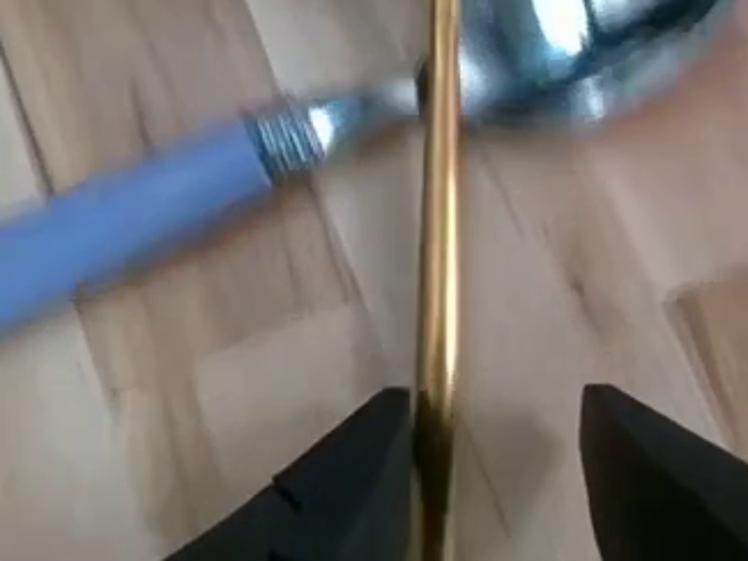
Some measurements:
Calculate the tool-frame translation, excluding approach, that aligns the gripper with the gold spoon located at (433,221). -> 10 mm left, 24 mm up
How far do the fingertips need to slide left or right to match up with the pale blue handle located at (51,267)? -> 70 mm left
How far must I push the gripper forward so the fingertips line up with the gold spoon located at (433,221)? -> 18 mm
